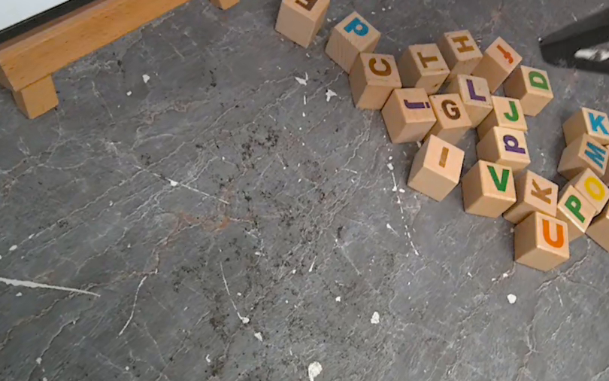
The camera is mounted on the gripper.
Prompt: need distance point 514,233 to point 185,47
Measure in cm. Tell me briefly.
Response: approx 28.5 cm

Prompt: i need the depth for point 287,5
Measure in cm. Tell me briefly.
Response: 39.4 cm.

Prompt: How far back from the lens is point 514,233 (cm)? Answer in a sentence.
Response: The depth is 38.5 cm.

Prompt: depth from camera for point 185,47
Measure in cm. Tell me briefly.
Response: 38.8 cm or so.

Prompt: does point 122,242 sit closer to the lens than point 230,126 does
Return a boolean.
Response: true

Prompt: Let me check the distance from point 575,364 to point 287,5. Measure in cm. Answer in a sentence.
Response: It comes to 33.4 cm.

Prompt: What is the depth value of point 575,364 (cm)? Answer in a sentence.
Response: It's roughly 35.0 cm from the lens.

